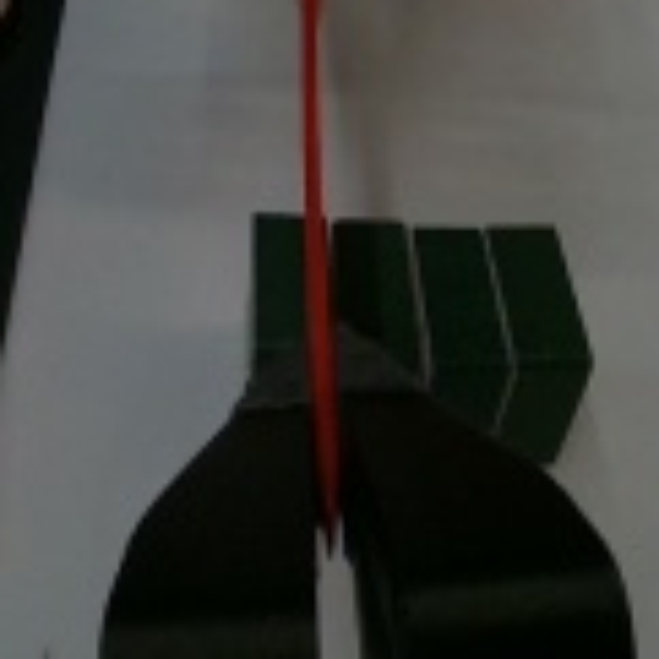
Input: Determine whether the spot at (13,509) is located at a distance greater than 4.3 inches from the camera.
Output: Yes
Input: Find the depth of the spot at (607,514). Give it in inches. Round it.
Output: 9 inches
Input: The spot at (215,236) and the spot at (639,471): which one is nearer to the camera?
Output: The spot at (639,471)
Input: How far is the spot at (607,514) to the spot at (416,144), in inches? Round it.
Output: 5 inches
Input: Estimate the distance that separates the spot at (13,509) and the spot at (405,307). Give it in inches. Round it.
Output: 4 inches
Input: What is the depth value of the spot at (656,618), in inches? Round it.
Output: 8 inches
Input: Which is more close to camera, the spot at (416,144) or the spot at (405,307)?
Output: The spot at (405,307)
